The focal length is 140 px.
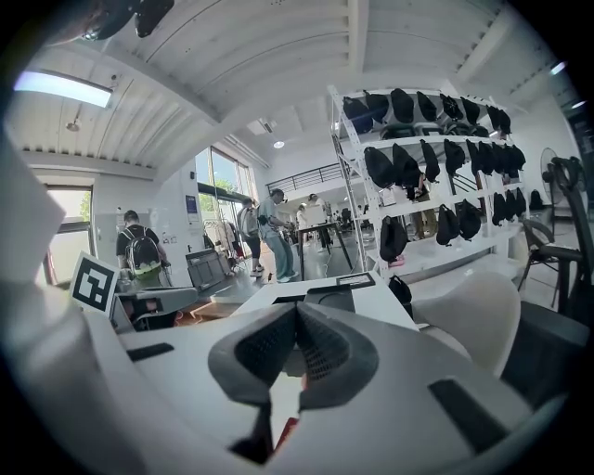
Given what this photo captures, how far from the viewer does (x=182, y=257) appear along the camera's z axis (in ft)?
6.686

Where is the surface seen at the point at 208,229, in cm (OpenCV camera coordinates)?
(-228.6, -12.0, 323.0)

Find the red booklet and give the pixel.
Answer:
[285, 434]

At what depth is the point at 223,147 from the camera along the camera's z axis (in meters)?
4.152

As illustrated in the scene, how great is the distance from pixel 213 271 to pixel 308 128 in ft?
19.022

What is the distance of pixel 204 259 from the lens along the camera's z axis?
247.1 cm

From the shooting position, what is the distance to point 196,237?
2717mm

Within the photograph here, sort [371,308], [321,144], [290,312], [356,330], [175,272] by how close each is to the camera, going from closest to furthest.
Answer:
[356,330], [290,312], [371,308], [175,272], [321,144]

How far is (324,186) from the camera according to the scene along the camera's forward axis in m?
4.961

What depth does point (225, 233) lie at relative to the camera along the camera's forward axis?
337.4 cm

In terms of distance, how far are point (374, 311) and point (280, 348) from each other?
0.360m

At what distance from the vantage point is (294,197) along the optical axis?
16.922ft

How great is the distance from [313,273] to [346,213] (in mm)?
3286

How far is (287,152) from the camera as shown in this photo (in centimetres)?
513.8

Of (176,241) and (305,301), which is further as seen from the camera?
(176,241)

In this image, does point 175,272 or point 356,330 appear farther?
point 175,272

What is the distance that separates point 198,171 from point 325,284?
170.88 inches

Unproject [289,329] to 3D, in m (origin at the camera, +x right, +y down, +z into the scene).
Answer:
(-0.006, 0.071, 0.092)
